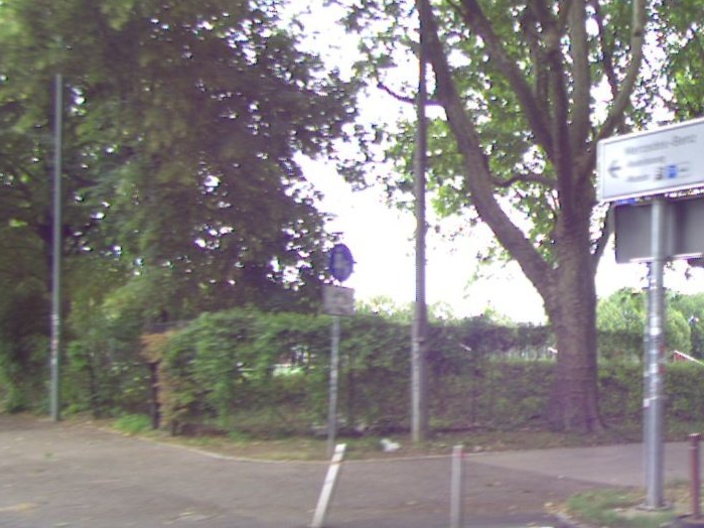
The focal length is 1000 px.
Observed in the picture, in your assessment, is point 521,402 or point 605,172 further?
point 521,402

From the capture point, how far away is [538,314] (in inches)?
794

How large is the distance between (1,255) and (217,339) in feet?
47.7

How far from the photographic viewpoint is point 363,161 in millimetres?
24962

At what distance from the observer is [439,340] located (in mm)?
18546

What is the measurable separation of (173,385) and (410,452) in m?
4.75

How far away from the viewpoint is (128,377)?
22077 mm

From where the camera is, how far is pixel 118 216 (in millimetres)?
21076

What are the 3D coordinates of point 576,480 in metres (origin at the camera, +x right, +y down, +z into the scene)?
(2.97, 2.75, 12.86)

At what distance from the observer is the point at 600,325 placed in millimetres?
21204

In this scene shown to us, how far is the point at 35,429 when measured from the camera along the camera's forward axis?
20.6 meters

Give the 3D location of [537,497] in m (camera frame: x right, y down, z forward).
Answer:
(2.19, 2.67, 11.59)

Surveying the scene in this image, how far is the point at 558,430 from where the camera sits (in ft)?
59.5

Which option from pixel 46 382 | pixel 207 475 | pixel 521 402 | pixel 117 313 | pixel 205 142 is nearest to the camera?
pixel 207 475

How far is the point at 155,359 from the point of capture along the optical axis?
19.7 meters

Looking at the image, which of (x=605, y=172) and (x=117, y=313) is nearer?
(x=605, y=172)

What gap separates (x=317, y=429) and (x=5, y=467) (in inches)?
208

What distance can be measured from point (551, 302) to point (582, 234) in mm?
1452

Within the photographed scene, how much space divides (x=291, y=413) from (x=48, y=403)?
6.89 meters

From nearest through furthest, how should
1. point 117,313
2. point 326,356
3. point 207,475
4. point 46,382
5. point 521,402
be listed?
point 207,475, point 326,356, point 521,402, point 117,313, point 46,382

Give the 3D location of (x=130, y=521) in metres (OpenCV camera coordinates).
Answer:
(-2.19, 2.50, 10.42)

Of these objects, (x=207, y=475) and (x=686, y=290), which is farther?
(x=686, y=290)

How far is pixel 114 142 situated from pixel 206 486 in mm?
12365
